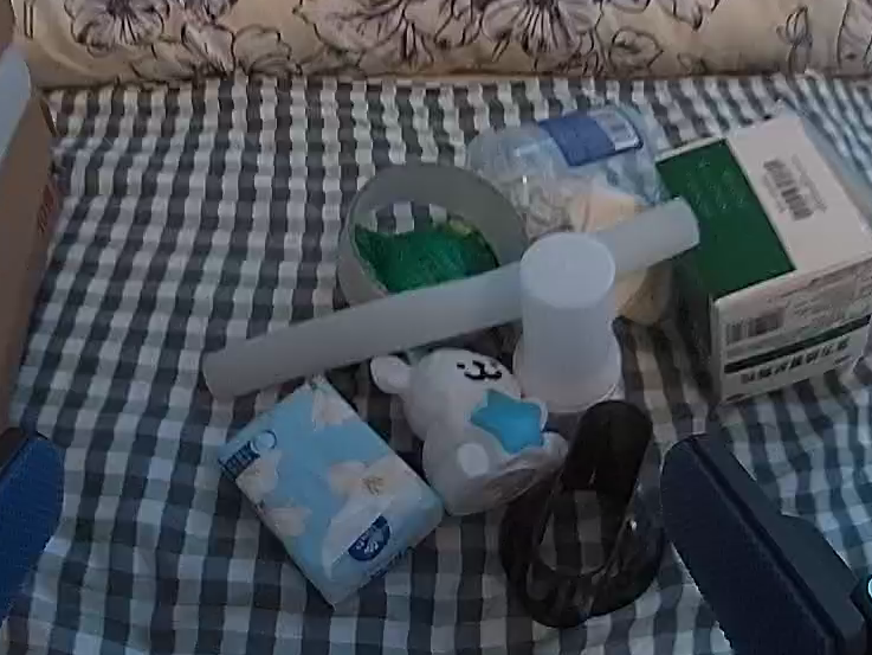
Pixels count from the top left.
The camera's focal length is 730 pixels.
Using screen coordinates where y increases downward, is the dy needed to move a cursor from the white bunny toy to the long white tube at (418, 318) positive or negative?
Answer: negative
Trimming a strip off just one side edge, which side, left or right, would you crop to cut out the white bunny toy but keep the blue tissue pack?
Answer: right
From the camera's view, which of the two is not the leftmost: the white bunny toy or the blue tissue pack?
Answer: the white bunny toy
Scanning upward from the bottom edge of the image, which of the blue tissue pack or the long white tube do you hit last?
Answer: the long white tube
